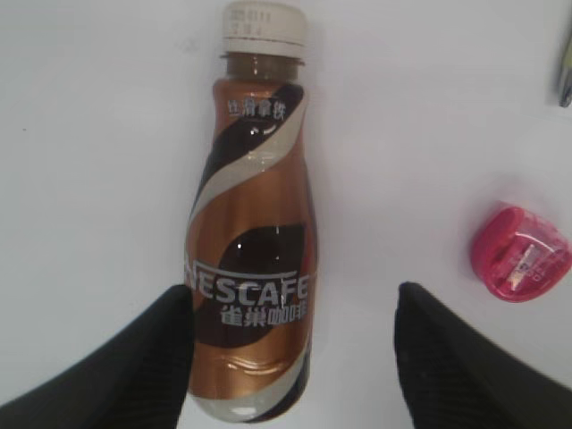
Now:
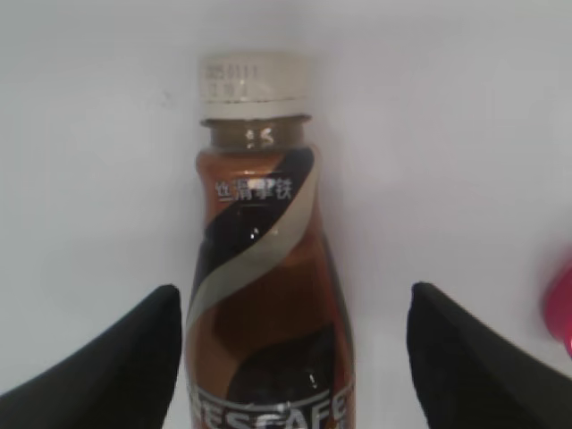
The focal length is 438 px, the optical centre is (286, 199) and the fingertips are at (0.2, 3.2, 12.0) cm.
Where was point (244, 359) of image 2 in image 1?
[235, 238]
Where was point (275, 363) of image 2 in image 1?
[259, 242]
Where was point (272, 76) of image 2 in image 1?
[280, 23]
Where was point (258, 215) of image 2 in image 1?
[258, 129]
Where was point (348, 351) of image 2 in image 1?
[313, 250]
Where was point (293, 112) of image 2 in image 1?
[293, 54]
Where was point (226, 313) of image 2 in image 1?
[224, 203]
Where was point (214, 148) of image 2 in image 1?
[229, 76]
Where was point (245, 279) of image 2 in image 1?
[242, 178]
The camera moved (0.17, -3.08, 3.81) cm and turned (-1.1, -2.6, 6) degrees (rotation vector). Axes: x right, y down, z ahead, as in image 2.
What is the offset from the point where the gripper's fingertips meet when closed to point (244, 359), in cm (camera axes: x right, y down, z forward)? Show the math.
In image 1: (235, 238)
Lens distortion: small
Corrected for the turn = (235, 238) rotated by (1.1, 2.6, -6) degrees = (259, 233)
Disparity in y = 233 − 359 = -126 px
Pixels from centre = 233 − 199 = 34 px
Depth = (focal length × move down − pixels from centre × move ahead) ÷ disparity = (438 × (-3.08) − 34 × 3.81) ÷ (-126) = (-1349.04 − 129.54) ÷ (-126) = -1478.58 ÷ (-126) = 11.7 cm
Right of the camera = (x − centre x) × depth ÷ focal length = (244 − 286) × 11.7 ÷ 438 = -1.1 cm
Down from the camera = (y − centre y) × depth ÷ focal length = (359 − 199) × 11.7 ÷ 438 = 4.3 cm
From the fingertips = (right, down, depth) − fingertips = (-1.1, 4.3, 11.7) − (0.2, 3.2, 12.0) = (-1.3, 1.1, -0.3) cm
Would the fingertips close on that exact spot? yes
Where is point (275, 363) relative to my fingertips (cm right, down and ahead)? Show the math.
In image 1: (259, 242)
Lens distortion: small
Corrected for the turn = (259, 242) rotated by (1.1, 2.6, -6) degrees = (283, 235)
Disparity in y = 235 − 363 = -128 px
Pixels from centre = 235 − 199 = 36 px
Depth = (focal length × move down − pixels from centre × move ahead) ÷ disparity = (438 × (-3.08) − 36 × 3.81) ÷ (-128) = (-1349.04 − 137.16) ÷ (-128) = -1486.2 ÷ (-128) = 11.6 cm
Right of the camera = (x − centre x) × depth ÷ focal length = (275 − 286) × 11.6 ÷ 438 = -0.3 cm
Down from the camera = (y − centre y) × depth ÷ focal length = (363 − 199) × 11.6 ÷ 438 = 4.3 cm
From the fingertips = (right, down, depth) − fingertips = (-0.3, 4.3, 11.6) − (0.2, 3.2, 12.0) = (-0.5, 1.1, -0.4) cm
Would the fingertips close on that exact spot? yes
